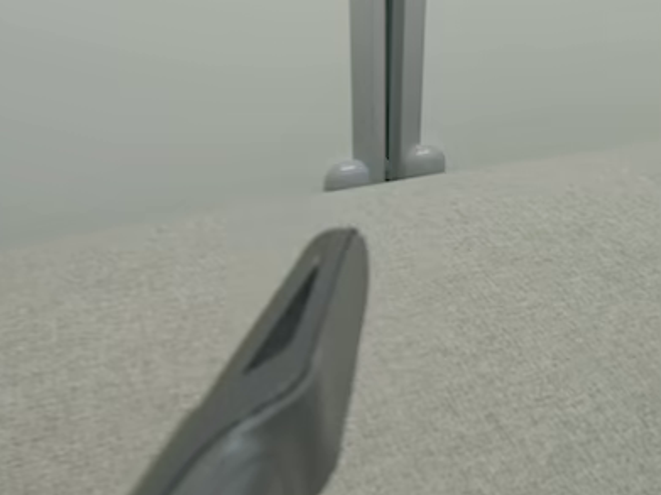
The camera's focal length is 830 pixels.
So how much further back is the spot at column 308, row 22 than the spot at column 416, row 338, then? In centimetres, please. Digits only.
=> 35.6
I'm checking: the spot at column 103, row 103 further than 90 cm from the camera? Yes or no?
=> No
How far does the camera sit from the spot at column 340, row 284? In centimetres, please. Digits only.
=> 9.4
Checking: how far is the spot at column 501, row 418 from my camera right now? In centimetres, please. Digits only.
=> 25.9
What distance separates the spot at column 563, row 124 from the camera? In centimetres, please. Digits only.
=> 77.3
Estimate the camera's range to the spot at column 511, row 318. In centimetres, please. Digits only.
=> 30.2
